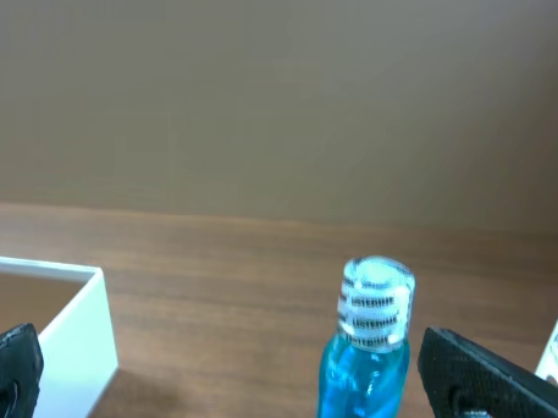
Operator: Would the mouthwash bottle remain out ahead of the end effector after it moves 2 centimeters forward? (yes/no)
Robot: yes
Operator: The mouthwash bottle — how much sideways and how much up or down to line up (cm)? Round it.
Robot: 5 centimeters to the right; 6 centimeters down
